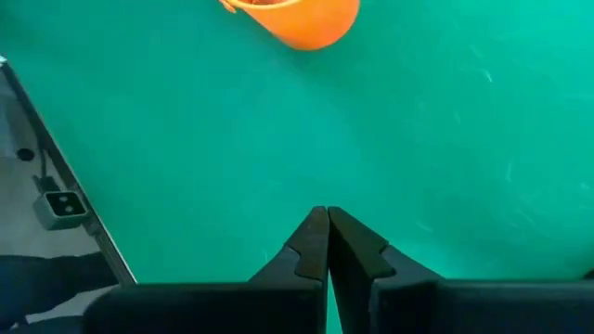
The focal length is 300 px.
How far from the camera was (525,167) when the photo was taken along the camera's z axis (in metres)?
0.285

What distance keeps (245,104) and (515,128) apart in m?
0.292

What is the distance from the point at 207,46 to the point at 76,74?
0.762 ft

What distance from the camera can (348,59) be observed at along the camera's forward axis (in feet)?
1.118

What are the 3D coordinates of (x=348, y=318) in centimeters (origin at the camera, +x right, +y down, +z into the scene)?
(1.3, 4.0, 7.9)

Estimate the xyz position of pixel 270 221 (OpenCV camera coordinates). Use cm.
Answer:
(-3.6, 6.3, 35.3)

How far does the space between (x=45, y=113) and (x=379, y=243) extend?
0.590 meters

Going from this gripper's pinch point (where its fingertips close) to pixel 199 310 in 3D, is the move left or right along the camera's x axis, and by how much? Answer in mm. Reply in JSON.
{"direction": "left", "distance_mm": 23}

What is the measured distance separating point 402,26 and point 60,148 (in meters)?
0.512

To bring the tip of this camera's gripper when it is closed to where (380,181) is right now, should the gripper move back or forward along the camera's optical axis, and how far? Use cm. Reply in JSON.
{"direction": "forward", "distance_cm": 21.3}

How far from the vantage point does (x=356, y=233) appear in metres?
0.082

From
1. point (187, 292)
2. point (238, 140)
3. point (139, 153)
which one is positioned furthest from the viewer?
point (139, 153)

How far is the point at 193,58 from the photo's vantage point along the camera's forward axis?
0.400 m

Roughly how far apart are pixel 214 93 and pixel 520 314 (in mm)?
393

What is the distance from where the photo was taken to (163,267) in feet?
1.273

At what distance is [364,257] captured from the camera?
2.68 inches

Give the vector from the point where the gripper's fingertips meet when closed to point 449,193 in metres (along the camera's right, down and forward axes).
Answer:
(0.139, 0.007, 0.193)

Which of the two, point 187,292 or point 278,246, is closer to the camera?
point 187,292

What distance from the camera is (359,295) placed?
6.8 centimetres

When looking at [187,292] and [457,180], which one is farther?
[457,180]

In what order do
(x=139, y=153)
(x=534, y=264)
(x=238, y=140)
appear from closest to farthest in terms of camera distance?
(x=534, y=264)
(x=238, y=140)
(x=139, y=153)

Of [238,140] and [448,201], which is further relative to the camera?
[238,140]

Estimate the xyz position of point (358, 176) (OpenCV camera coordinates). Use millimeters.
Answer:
(63, 10, 328)

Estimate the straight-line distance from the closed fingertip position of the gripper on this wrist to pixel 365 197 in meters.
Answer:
0.224

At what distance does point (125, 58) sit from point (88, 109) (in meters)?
0.095

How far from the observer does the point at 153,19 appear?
1.393ft

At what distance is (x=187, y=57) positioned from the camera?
1.324ft
